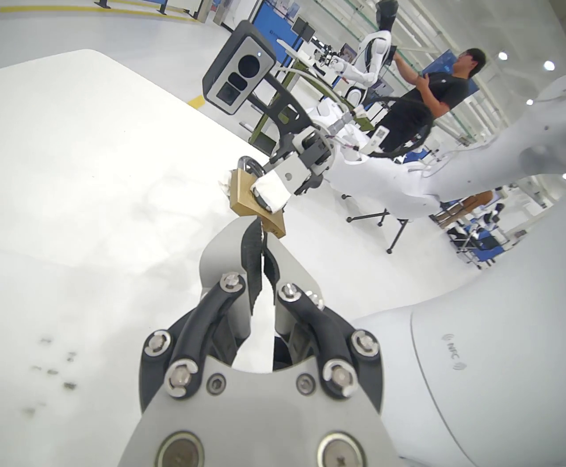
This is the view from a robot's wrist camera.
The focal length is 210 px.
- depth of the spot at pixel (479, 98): 392.7 cm.
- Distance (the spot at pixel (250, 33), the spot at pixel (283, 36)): 627.9 cm.
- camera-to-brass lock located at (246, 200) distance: 12.6 cm.
